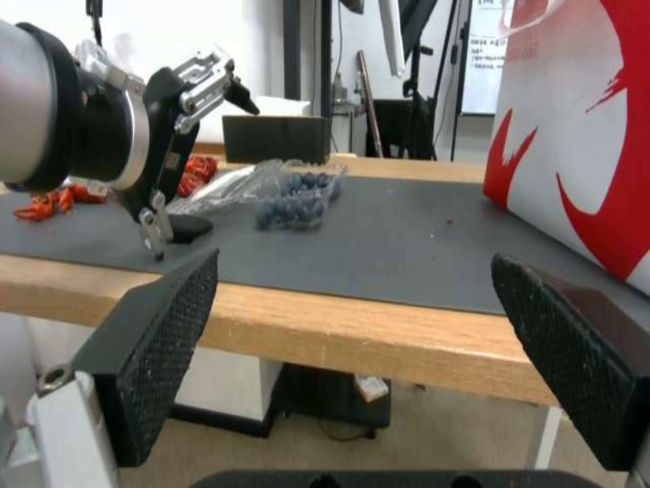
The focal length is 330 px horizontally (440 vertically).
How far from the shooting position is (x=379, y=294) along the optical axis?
0.253 meters

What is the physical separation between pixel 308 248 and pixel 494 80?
2.462 m

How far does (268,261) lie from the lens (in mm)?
301

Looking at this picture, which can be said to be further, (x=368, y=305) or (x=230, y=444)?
(x=230, y=444)

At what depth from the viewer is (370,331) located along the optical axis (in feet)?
0.706

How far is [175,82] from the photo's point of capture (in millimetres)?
268

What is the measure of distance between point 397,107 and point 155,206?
8.414 feet

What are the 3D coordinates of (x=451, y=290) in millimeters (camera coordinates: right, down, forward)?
(100, 27, 259)

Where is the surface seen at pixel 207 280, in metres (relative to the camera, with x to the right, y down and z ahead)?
(-0.039, 0.009, 0.110)

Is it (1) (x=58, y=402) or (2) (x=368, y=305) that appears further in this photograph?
(2) (x=368, y=305)

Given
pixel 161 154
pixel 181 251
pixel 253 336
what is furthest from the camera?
pixel 181 251

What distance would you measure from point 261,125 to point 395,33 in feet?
2.504

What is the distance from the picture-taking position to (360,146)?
2.448m

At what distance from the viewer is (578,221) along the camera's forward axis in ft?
0.994

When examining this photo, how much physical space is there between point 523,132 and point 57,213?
568mm

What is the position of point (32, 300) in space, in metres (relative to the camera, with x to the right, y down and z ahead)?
(-0.240, 0.034, 0.266)

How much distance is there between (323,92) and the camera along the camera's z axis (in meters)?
1.386

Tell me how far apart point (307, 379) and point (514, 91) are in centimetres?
106.9

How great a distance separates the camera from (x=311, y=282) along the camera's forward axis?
0.883 ft

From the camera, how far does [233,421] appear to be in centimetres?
116.5

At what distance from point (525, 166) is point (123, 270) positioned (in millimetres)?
423

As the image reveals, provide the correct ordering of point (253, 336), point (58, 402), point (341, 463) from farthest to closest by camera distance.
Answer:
point (341, 463) → point (253, 336) → point (58, 402)
